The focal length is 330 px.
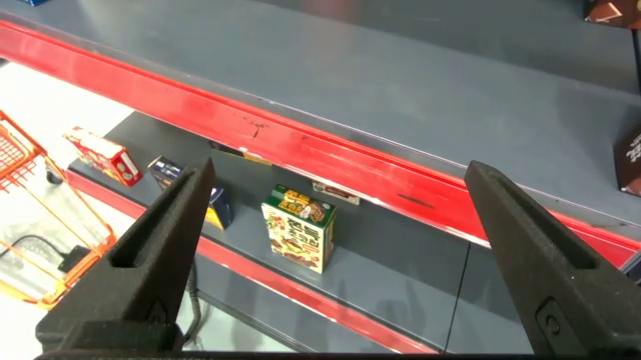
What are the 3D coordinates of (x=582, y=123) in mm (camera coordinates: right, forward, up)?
(202, 256, 43)

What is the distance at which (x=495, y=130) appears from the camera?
0.25 meters

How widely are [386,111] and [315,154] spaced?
2.52 inches

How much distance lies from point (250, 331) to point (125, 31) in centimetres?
87.9

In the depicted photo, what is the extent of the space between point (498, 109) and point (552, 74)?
0.08m

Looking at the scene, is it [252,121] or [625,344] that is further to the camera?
[252,121]

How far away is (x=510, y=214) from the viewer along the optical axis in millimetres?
96

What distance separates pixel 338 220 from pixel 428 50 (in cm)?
42.3

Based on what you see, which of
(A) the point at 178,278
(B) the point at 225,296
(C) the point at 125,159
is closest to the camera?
(A) the point at 178,278

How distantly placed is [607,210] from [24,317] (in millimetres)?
1406

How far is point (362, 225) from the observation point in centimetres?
66.6

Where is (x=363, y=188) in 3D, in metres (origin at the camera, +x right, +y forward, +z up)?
(0.033, 0.256, -0.007)

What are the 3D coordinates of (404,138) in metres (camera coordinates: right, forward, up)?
(0.061, 0.242, 0.030)

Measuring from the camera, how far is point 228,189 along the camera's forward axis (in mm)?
715

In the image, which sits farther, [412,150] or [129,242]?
[412,150]

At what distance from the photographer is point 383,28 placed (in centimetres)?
32.6

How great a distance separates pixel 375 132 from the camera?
24.5 centimetres

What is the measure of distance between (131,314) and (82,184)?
0.84m

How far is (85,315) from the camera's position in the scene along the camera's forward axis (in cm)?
6.5

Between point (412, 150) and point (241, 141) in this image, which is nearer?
point (412, 150)

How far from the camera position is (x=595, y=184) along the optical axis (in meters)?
0.22

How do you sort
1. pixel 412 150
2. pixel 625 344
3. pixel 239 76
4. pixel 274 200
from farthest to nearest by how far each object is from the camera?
1. pixel 274 200
2. pixel 239 76
3. pixel 412 150
4. pixel 625 344

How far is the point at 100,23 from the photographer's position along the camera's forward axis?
325 millimetres
